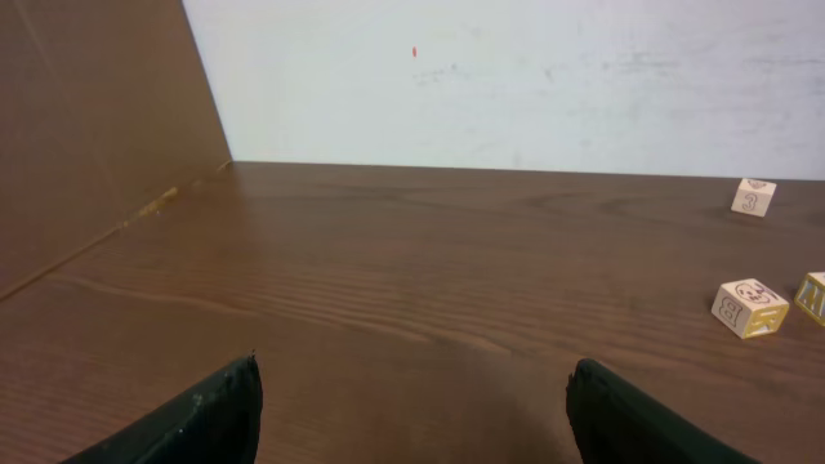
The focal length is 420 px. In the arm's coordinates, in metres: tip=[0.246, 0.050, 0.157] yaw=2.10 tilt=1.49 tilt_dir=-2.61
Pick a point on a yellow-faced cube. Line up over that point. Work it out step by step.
Yellow-faced cube: pixel (749, 308)
Spot straight below the gripper: below the picture
Error right in the picture ≈ 0.232 m
Error up in the picture ≈ 0.165 m
Picture right, in the arm's axes = (cos(yaw), sin(yaw)) = (cos(2.10), sin(2.10)) = (-0.505, 0.863)
Picture up, in the arm's axes = (-sin(yaw), cos(yaw)) = (-0.863, -0.505)
Move = error right · picture right + error up · picture up = 0.232 · (-0.505, 0.863) + 0.165 · (-0.863, -0.505) = (-0.260, 0.117) m
Target = tip + move = (0.246, 0.050) + (-0.260, 0.117) = (-0.014, 0.167) m
Distance to move = √((-0.260)² + 0.117²) = 0.285 m
Lined up before moving (within 0.02 m)? 0.285 ≥ 0.02, so no
